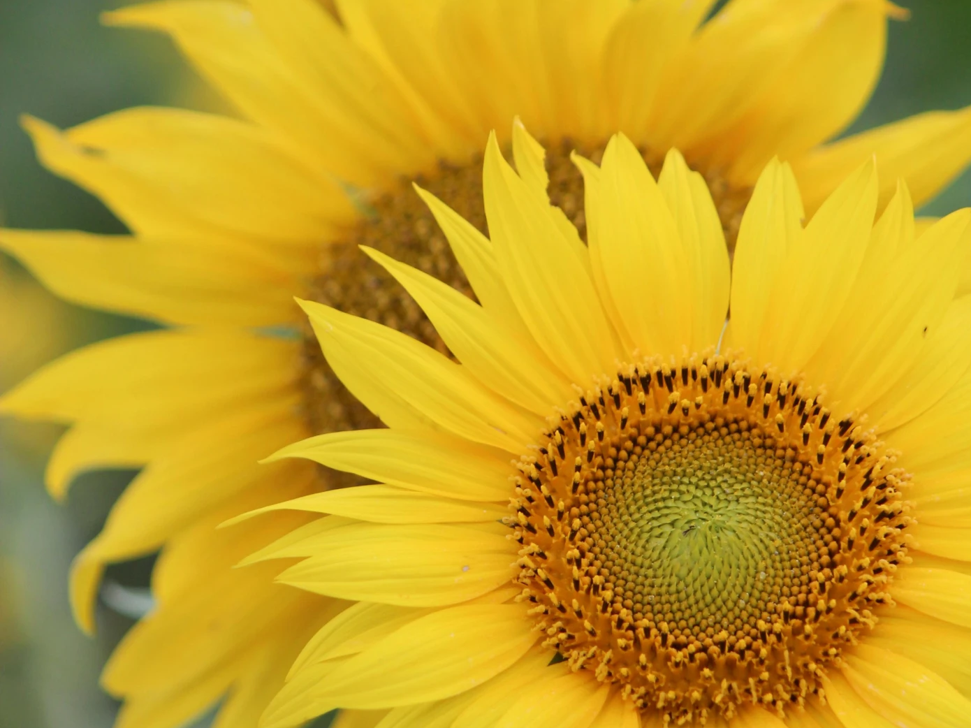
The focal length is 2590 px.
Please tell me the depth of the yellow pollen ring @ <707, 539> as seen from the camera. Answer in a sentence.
Measured from the camera, the yellow pollen ring @ <707, 539> is 44.7 cm away.
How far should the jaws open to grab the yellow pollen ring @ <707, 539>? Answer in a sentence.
Measured across, the yellow pollen ring @ <707, 539> comes to 6.7 cm.
